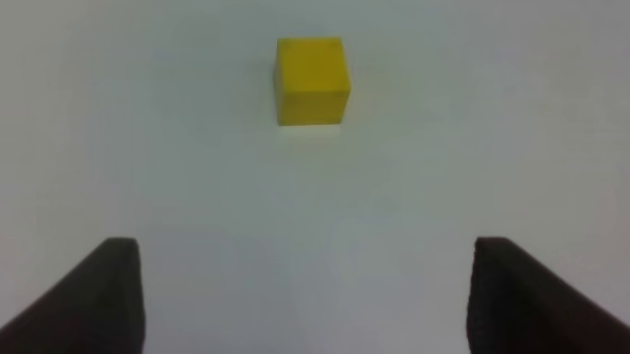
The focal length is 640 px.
Query: How far away is the yellow cube at (311, 70) from the hand's fingertips?
Result: The fingertips are 25.8 centimeters from the yellow cube at (311, 70).
